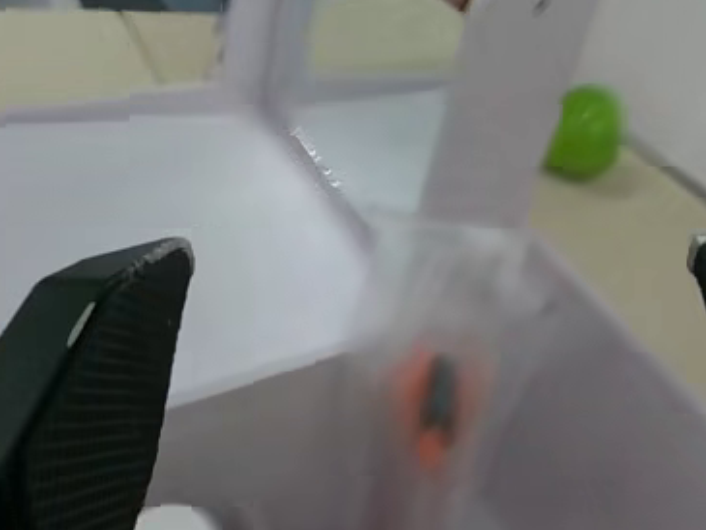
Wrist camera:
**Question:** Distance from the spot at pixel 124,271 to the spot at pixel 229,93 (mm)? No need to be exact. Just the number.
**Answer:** 278

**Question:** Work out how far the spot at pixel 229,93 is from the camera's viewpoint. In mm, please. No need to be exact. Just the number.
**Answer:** 346

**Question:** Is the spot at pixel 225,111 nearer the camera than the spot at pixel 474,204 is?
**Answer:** no

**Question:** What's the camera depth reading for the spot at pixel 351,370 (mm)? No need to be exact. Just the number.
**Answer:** 244

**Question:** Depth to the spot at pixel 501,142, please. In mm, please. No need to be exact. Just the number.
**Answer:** 212

